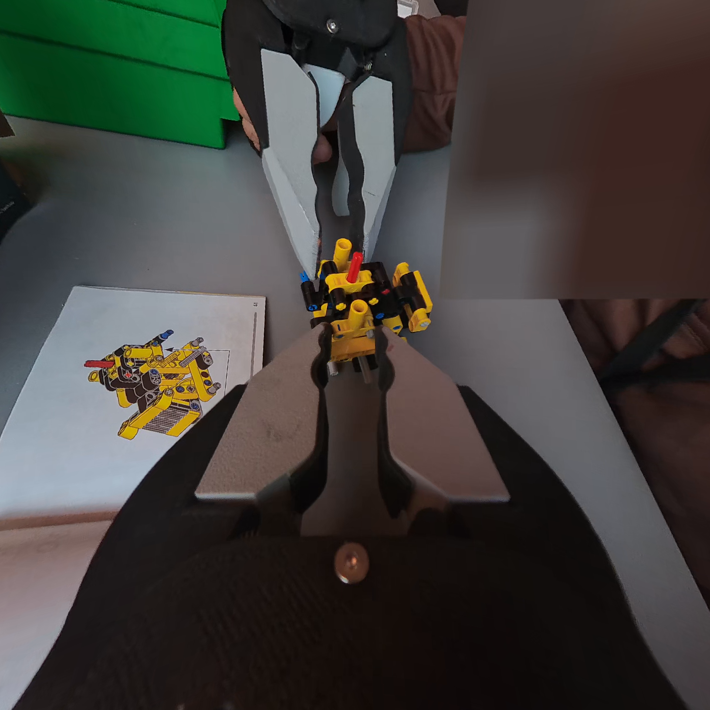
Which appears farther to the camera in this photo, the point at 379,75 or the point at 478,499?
the point at 379,75

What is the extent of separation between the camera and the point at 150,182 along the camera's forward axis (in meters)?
0.211

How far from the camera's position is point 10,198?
0.167m

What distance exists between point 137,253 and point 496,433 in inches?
8.57

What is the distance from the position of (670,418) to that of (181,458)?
0.884 feet

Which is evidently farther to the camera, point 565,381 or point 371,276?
point 565,381

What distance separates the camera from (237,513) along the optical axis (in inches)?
2.39

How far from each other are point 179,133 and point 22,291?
0.158 meters

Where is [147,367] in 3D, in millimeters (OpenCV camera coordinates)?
(-106, 6, 152)

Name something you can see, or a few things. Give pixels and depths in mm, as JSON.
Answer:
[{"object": "grey bench", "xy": [154, 215], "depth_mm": 199}, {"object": "open booklet", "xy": [77, 384], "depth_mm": 140}, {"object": "yellow-and-black lego model", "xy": [365, 307], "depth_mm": 142}]

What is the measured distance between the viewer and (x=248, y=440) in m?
0.076

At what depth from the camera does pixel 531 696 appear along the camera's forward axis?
0.123 ft

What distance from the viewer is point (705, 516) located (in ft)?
0.555

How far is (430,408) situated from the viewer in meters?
0.086

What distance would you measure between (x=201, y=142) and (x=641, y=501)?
1.311 ft

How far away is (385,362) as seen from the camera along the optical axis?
4.14 inches

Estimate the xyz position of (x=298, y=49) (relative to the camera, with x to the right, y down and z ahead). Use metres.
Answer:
(-0.026, -0.143, 0.139)

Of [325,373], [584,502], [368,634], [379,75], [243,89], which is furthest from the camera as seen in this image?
[584,502]
